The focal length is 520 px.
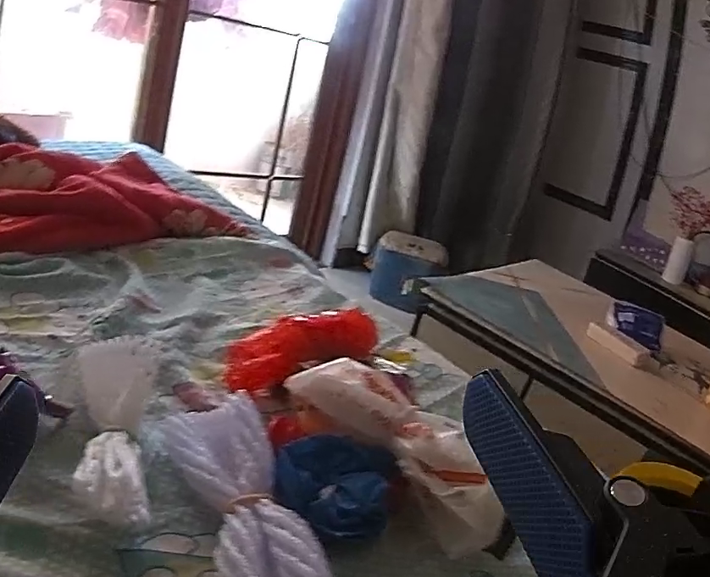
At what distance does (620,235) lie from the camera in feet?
7.923

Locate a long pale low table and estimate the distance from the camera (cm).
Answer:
[541,312], 122.3 cm

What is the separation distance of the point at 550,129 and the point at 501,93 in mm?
297

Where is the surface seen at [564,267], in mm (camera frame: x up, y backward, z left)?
(91, -2632, -1127)

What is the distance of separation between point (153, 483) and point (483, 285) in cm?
109.8

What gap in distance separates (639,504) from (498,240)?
101.67 inches

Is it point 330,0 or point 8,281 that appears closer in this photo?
point 8,281

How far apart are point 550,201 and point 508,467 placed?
9.117 feet

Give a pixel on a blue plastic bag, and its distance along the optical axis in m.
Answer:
[330,482], 0.294 m

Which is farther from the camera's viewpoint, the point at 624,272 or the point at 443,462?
the point at 624,272

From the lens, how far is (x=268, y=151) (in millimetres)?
2129

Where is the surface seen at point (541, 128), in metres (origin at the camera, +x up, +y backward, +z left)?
(0.734, -2.327, -0.928)

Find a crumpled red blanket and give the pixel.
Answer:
(8, 202)

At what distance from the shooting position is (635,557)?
0.191 feet

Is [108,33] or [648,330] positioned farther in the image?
[108,33]

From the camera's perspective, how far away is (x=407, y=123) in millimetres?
2080

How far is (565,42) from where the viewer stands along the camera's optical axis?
2.190 meters

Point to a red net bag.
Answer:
(304, 346)

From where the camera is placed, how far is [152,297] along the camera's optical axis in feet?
1.543

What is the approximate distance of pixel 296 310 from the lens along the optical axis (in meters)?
0.543

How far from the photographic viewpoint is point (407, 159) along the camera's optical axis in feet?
7.004
